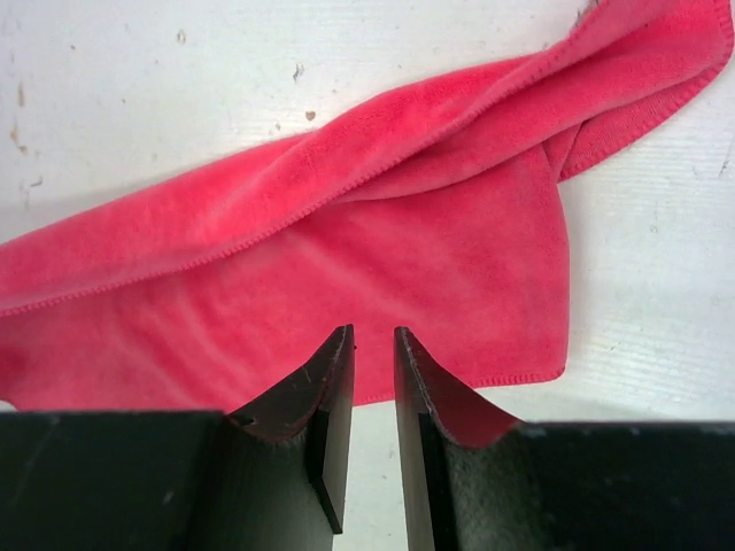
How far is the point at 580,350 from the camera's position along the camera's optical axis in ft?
0.854

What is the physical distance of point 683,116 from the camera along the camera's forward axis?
0.722 ft

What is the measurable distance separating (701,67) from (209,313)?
1.053 feet

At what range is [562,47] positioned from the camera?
21.0 cm

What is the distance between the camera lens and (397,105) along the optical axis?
0.242m

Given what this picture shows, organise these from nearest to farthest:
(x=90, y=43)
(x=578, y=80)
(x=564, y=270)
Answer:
(x=578, y=80), (x=564, y=270), (x=90, y=43)

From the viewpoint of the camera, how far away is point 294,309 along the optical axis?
0.306m

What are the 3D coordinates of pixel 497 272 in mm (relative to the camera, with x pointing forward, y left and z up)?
(257, -69, 6)

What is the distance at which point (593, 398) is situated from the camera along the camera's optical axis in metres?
0.264

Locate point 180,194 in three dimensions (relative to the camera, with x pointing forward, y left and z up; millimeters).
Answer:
(295, 128, 58)

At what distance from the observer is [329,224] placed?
0.282 meters

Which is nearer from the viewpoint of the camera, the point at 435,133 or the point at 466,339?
the point at 435,133

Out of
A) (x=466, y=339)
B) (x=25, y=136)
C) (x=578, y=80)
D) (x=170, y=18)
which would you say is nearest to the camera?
(x=578, y=80)

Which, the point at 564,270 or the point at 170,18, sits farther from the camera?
the point at 170,18

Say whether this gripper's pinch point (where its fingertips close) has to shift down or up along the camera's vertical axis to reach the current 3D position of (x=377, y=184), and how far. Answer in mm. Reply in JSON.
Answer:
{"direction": "up", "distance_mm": 73}

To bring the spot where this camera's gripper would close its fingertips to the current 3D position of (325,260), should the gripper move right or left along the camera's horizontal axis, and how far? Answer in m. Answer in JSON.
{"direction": "left", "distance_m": 0.031}

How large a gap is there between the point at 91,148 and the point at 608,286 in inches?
14.71

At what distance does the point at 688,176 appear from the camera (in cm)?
22.5

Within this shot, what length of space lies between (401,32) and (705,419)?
0.274 meters

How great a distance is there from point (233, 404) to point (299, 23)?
265 millimetres

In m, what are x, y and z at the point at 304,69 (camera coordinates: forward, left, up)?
(0.275, 0.044, 0.131)

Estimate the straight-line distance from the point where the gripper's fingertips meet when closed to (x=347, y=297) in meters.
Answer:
0.143

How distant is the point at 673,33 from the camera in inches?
8.06

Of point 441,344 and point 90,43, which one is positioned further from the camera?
point 90,43

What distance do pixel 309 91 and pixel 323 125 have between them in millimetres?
22

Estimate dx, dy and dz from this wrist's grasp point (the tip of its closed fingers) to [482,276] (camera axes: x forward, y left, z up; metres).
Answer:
(0.111, -0.062, 0.022)

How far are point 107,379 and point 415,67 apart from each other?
1.114 ft
